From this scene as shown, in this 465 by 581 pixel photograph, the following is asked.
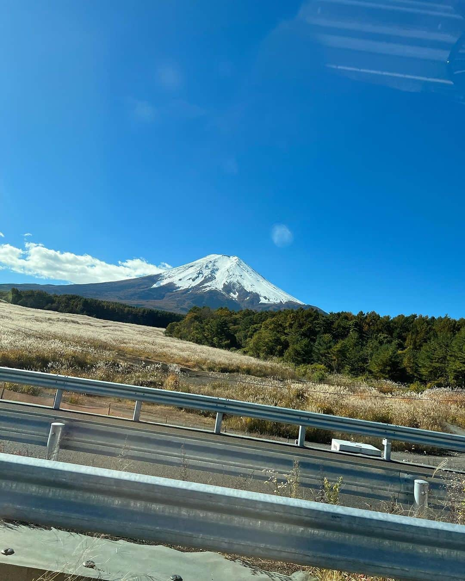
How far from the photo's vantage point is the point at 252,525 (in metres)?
2.19

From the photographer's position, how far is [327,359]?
52.4 meters

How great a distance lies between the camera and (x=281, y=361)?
51.0 m

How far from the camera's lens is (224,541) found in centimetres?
217

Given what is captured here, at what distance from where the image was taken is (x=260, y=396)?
1503 cm

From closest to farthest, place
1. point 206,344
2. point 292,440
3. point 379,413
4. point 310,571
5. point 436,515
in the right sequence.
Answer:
point 310,571
point 436,515
point 292,440
point 379,413
point 206,344

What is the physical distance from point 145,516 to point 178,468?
4.16m

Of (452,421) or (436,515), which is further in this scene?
(452,421)

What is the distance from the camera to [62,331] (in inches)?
1273

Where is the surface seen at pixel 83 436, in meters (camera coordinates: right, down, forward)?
(-2.59, 2.54, 6.93)

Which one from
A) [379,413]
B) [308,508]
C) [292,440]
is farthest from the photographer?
[379,413]

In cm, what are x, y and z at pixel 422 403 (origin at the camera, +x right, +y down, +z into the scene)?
(842, 500, 1767)

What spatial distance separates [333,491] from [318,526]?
2.85m

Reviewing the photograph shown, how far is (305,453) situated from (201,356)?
85.9 ft

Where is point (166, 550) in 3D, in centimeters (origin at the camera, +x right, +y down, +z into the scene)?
(-53, 209, 320)

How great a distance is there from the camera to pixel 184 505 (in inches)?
86.5

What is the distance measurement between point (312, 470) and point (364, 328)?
62.5 m

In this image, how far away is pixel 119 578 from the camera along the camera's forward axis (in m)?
2.64

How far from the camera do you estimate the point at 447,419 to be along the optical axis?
1634cm

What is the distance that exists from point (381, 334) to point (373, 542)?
6210 centimetres

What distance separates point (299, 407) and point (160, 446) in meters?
8.13

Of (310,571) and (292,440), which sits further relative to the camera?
(292,440)

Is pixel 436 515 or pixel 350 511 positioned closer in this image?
pixel 350 511
